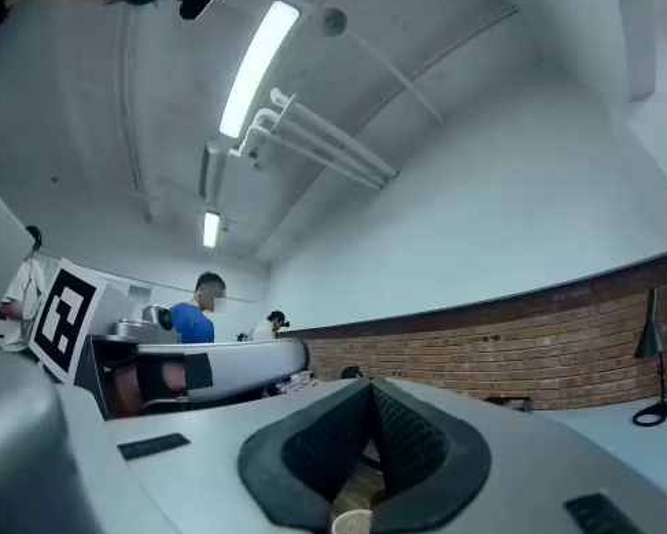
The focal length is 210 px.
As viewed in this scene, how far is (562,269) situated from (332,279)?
2108 millimetres

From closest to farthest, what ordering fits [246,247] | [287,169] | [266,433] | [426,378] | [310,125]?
[266,433]
[426,378]
[310,125]
[287,169]
[246,247]

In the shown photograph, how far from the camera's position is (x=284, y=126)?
1.54m

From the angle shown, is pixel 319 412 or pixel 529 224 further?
pixel 529 224

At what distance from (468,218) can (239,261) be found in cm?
457.8

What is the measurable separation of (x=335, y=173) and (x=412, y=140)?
37.91 inches

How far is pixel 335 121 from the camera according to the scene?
6.287ft

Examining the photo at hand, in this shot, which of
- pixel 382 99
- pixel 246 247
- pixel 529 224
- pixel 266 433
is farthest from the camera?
pixel 246 247

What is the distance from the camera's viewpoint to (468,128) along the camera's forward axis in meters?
1.26

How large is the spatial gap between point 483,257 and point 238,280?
459.6cm

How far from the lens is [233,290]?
14.477ft

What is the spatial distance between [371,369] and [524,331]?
1.33 meters

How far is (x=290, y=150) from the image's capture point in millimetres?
2266

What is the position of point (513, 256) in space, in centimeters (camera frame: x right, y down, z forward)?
(97.2, -6.9, 87.1)

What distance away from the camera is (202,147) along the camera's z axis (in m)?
2.23

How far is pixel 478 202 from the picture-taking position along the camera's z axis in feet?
3.67

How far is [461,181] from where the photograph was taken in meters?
1.25

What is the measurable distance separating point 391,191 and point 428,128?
732 mm

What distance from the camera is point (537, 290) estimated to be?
2.428 feet

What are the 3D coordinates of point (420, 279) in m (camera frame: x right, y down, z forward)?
(0.622, 0.088, 1.400)

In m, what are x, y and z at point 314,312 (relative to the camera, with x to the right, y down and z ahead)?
(-0.244, 0.575, 2.645)

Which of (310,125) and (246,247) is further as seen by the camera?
(246,247)

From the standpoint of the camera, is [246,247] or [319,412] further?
[246,247]
